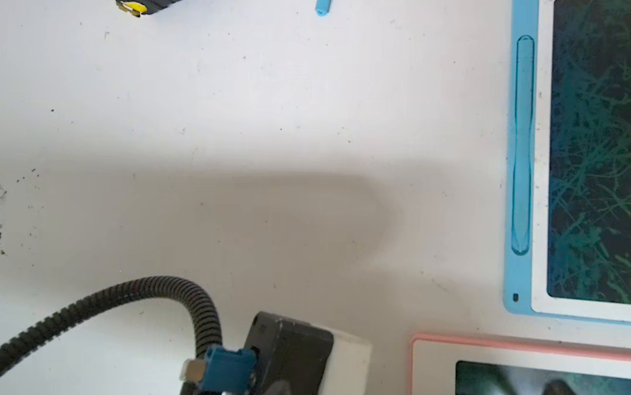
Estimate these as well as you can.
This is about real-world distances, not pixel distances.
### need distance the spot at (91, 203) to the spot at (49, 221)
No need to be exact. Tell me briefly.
About 44 mm, straight-line.

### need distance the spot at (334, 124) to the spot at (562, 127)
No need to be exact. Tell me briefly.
About 147 mm, straight-line.

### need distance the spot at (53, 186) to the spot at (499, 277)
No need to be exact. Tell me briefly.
About 357 mm, straight-line.

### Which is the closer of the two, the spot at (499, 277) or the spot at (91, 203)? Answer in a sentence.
The spot at (499, 277) sits closer.

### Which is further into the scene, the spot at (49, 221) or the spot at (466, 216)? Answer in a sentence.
The more distant is the spot at (49, 221).

